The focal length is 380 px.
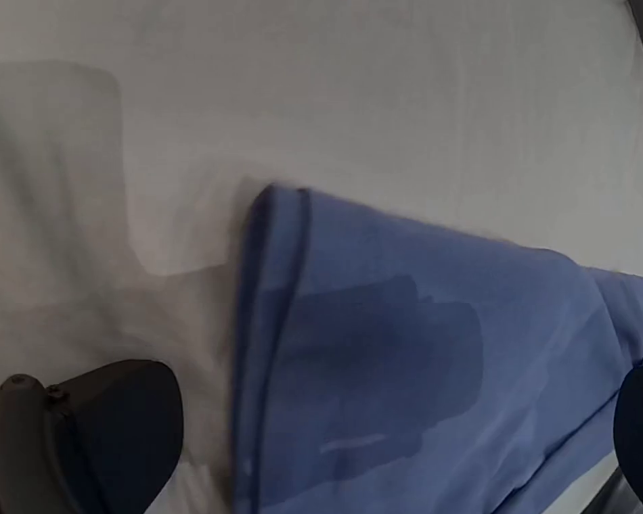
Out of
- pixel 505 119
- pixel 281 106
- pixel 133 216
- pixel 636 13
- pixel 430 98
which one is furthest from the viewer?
pixel 636 13

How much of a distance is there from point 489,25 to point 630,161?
1.336ft

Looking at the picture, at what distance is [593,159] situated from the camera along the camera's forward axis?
0.291 meters

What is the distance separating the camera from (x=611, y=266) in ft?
1.047

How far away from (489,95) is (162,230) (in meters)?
0.175

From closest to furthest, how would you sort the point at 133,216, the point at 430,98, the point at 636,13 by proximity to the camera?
the point at 133,216 → the point at 430,98 → the point at 636,13

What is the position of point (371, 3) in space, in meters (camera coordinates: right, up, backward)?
(0.017, 0.101, -0.130)

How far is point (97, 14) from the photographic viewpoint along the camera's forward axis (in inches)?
3.06

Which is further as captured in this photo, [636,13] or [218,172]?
[636,13]

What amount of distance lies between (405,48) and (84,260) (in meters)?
0.140

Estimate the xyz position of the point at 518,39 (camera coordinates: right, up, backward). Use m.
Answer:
(0.129, 0.145, -0.205)

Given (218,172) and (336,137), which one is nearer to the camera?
(218,172)

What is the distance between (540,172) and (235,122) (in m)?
0.201

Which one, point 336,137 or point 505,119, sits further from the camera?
point 505,119

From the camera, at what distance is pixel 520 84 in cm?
20.4

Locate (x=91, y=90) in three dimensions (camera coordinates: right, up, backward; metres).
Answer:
(-0.060, 0.037, -0.081)

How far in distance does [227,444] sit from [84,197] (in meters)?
0.075

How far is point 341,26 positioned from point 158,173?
8.4 cm

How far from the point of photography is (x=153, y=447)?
0.074m

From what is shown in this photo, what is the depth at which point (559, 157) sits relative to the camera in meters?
0.237

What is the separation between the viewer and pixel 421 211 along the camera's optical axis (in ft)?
0.489

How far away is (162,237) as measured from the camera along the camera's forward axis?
9.5cm

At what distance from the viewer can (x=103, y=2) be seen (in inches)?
3.07
